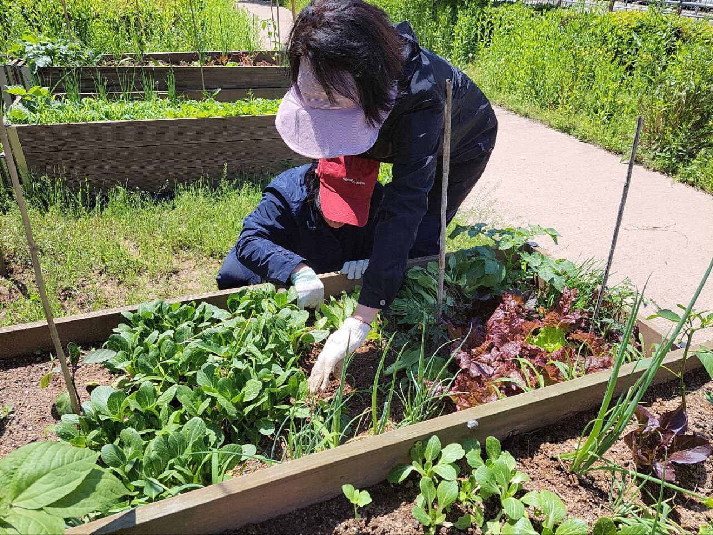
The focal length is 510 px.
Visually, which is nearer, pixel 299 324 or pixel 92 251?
pixel 299 324

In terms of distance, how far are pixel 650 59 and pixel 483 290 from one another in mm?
4985

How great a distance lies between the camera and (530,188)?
449cm

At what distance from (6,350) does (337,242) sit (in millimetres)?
1327

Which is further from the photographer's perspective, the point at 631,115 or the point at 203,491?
the point at 631,115

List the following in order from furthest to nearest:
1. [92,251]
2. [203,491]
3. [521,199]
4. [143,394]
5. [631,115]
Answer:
1. [631,115]
2. [521,199]
3. [92,251]
4. [143,394]
5. [203,491]

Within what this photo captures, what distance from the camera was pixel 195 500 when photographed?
110 centimetres

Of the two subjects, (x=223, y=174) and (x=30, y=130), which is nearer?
(x=30, y=130)

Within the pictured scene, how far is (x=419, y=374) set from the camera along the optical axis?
1442 mm

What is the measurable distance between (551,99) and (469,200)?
3022 mm

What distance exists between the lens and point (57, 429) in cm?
131

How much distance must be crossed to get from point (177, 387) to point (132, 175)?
2707 millimetres

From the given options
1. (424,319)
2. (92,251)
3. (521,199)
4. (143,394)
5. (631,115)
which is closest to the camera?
(143,394)

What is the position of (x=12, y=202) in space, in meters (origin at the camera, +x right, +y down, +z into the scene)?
(-2.16, -0.41, 3.18)

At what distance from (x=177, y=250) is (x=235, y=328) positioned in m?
1.58

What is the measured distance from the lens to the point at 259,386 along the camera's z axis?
1.39 meters

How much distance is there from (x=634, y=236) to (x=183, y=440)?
3.45 meters

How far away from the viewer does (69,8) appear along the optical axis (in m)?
6.28

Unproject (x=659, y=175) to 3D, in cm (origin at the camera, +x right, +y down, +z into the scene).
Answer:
(283, -86, 474)

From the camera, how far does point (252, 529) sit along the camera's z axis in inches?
47.9

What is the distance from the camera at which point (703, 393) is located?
1649 millimetres

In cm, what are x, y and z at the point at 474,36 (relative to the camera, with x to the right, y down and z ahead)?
(187, -364, 800)

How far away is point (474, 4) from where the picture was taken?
7.83 metres
